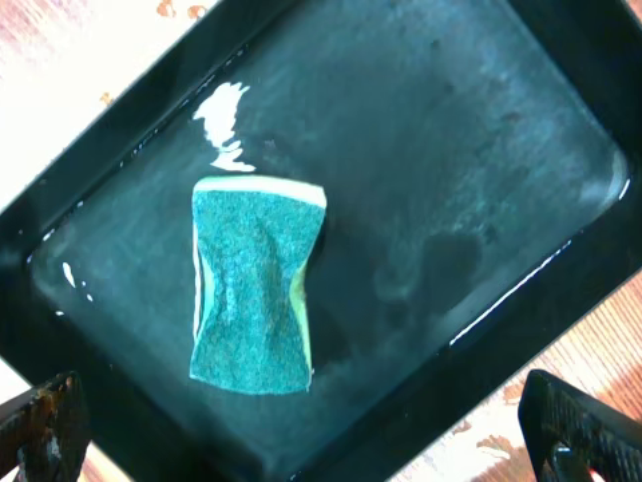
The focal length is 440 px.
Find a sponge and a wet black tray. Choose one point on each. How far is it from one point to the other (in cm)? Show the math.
Sponge: pixel (256, 289), depth ≈ 17.6 cm
Wet black tray: pixel (479, 159), depth ≈ 20.6 cm
Difference in the image plane ≈ 11.8 cm
Depth difference = 20.6 − 17.6 = 3.0 cm
Distance = √(difference in the image plane² + depth difference²) = √(11.8² + 3.0²) = 12.2 cm
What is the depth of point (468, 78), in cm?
20.1
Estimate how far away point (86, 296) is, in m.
0.208
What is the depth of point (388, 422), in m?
0.209
